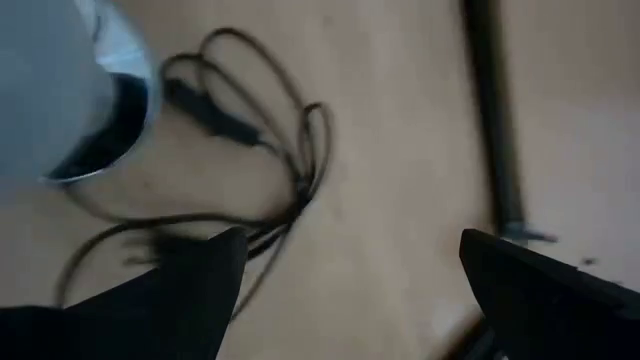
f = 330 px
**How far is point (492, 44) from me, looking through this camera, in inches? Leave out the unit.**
13.0

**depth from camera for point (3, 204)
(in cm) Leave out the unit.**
16.0

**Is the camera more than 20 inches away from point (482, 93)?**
Nope.

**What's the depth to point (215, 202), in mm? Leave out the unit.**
213

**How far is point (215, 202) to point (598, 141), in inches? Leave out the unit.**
21.9

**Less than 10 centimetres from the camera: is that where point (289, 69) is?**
Nope.

